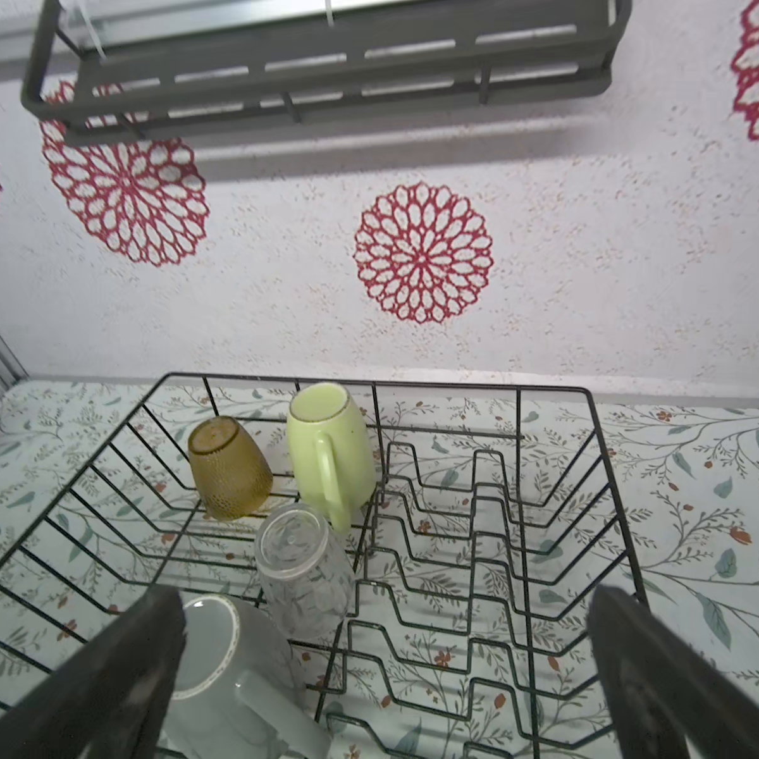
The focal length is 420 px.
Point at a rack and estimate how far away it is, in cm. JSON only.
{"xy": [453, 668], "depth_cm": 33.6}
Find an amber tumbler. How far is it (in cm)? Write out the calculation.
Pixel: (230, 467)
Opposite edges: (208, 420), (248, 513)
Apparent size = sqrt((248 - 208)^2 + (513 - 420)^2) = 101 px
Physical size: about 9.9 cm
Depth = focal length * physical size / apparent size = 420 * 9.9 / 101 = 41.2 cm
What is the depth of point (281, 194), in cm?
50.9
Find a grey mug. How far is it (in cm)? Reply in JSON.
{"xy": [234, 715], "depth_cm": 24.0}
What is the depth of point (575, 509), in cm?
42.8
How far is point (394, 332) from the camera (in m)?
0.592
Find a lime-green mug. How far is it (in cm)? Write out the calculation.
Pixel: (327, 431)
Opposite edges: (292, 465), (371, 450)
Apparent size = sqrt((371 - 292)^2 + (465 - 450)^2) = 80 px
Physical size: about 7.6 cm
Depth = focal length * physical size / apparent size = 420 * 7.6 / 80 = 39.9 cm
